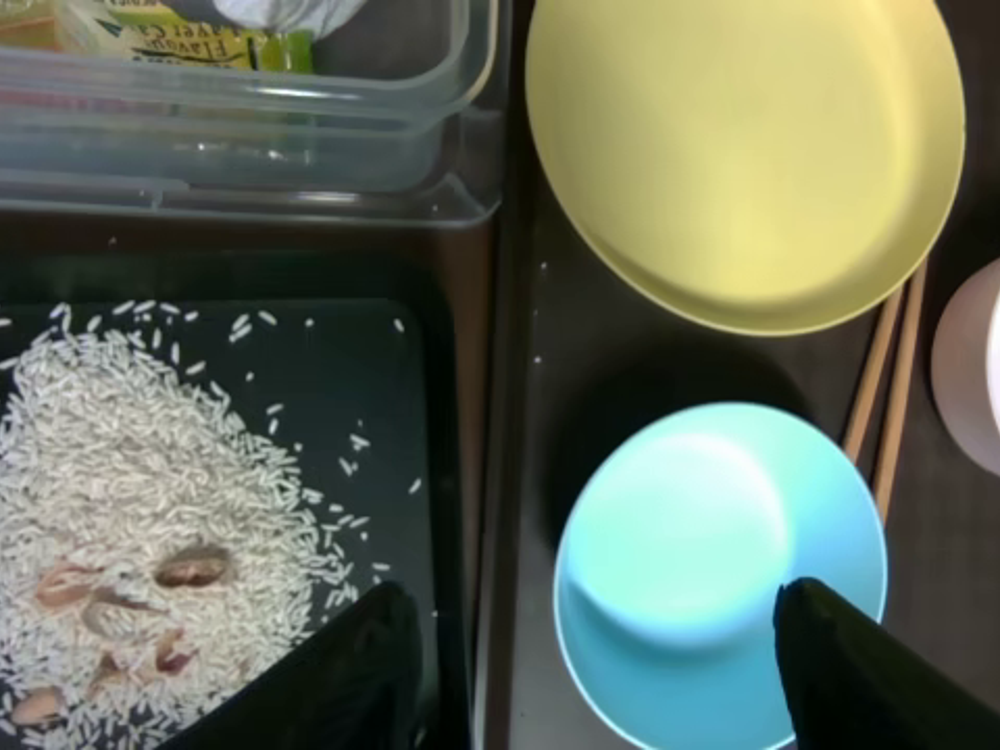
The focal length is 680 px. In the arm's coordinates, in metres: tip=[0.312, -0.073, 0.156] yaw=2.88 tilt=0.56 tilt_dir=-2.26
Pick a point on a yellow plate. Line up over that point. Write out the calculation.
Yellow plate: pixel (746, 123)
Where the gripper would land: (479, 487)
Offset right in the image ≈ 0.107 m
Offset up in the image ≈ 0.148 m
Image right, in the arm's axes = (cos(yaw), sin(yaw)) = (cos(2.88), sin(2.88)) = (-0.966, 0.259)
Image up, in the arm's axes = (-sin(yaw), cos(yaw)) = (-0.259, -0.966)
Move = offset right * image right + offset up * image up = 0.107 * (-0.966, 0.259) + 0.148 * (-0.259, -0.966) = (-0.142, -0.115) m
Goal = tip + move = (0.312, -0.073) + (-0.142, -0.115) = (0.170, -0.188) m
Distance to move = sqrt((-0.142)^2 + (-0.115)^2) = 0.183 m
Lined up before moving (within 0.02 m)? 0.183 >= 0.02, so no
